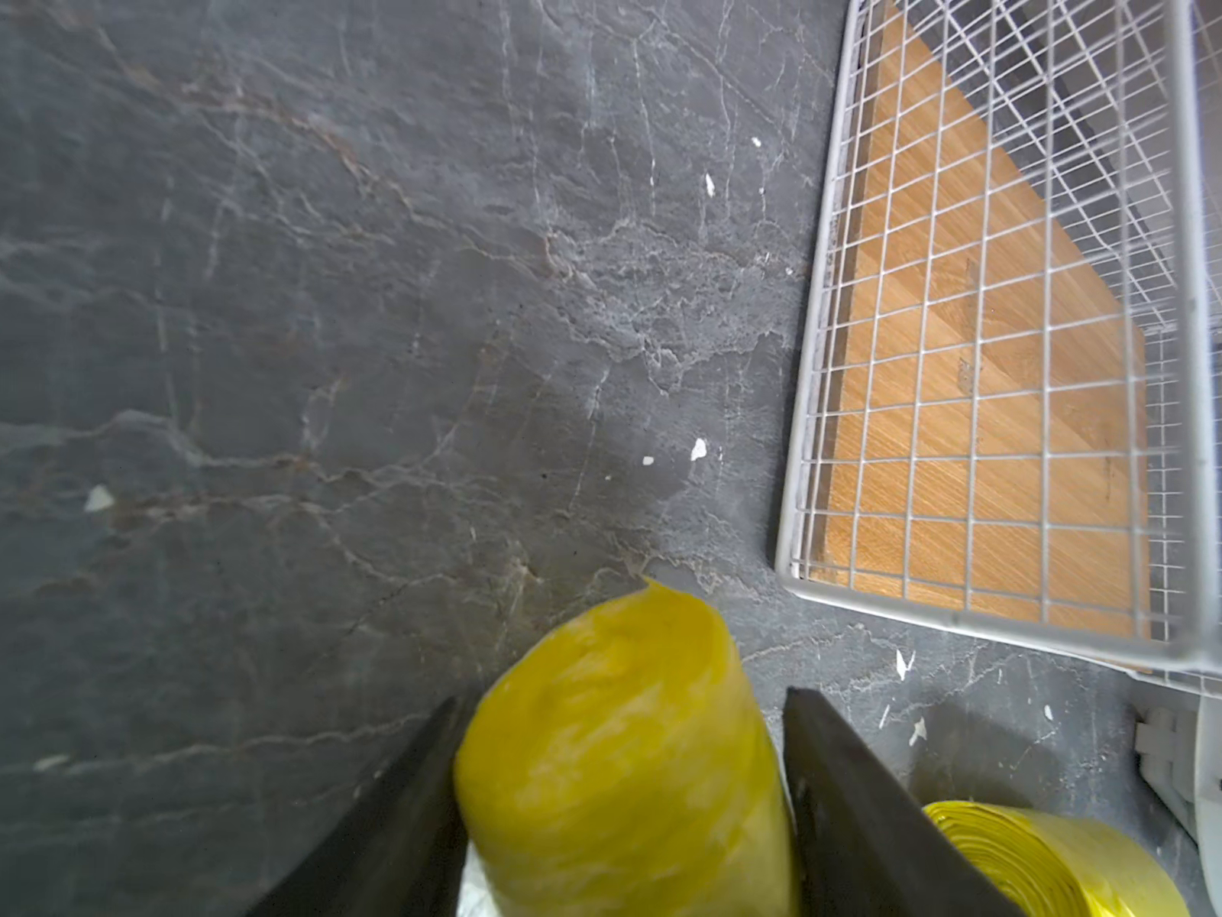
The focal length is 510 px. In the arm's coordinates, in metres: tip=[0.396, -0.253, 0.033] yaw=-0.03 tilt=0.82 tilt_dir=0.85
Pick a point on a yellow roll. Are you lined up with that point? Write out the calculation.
Yellow roll: at (614, 762)
Spot straight below the gripper: (630, 729)
Gap right in the image: about -0.015 m
Gap up in the image: about 0.005 m (measured parallel to the ground, though from here the point appears below the landing spot)
Image right, in the arm's axes = (cos(yaw), sin(yaw)) = (cos(-0.03), sin(-0.03)) = (1.000, -0.030)
Image up, in the arm's axes = (-sin(yaw), cos(yaw)) = (0.030, 1.000)
Move = gap right * image right + gap up * image up = -0.015 * (1.000, -0.030) + 0.005 * (0.030, 1.000) = (-0.015, 0.005) m
Target = tip + move = (0.396, -0.253) + (-0.015, 0.005) = (0.381, -0.248) m
Distance to move = sqrt((-0.015)^2 + 0.005^2) = 0.016 m
Lined up (within 0.02 m)? 0.016 < 0.02, so yes
